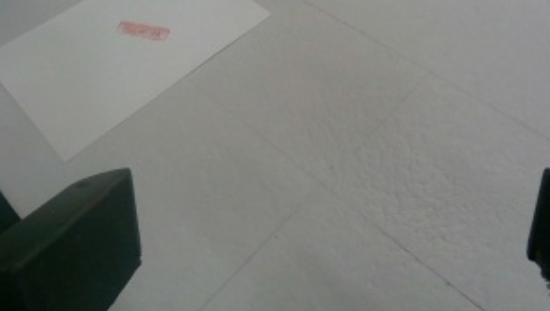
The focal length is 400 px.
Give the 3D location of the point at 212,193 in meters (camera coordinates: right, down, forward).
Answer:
(-0.030, 0.018, 0.191)

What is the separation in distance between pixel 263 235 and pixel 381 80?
0.107 m

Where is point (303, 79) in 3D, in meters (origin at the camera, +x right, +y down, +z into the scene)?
(0.016, -0.043, 0.221)

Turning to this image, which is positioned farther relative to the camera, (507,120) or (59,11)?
(59,11)

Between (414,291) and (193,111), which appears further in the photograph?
(193,111)

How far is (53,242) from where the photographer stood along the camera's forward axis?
6.6 centimetres

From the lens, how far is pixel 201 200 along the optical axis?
7.48 inches

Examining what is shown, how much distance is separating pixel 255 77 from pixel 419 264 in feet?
0.428

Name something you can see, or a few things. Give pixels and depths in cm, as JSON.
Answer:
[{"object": "sheet", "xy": [124, 50], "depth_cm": 24.5}]

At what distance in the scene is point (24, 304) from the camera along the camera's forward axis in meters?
0.059

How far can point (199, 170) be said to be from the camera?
0.650 feet

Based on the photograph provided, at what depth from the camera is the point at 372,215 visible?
0.177 meters

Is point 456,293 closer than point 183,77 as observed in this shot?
Yes

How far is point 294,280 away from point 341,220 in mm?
34

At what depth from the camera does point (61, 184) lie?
20.2 centimetres

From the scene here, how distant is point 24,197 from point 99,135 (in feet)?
0.150

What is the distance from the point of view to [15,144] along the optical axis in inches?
8.56

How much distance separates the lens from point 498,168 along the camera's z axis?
182mm
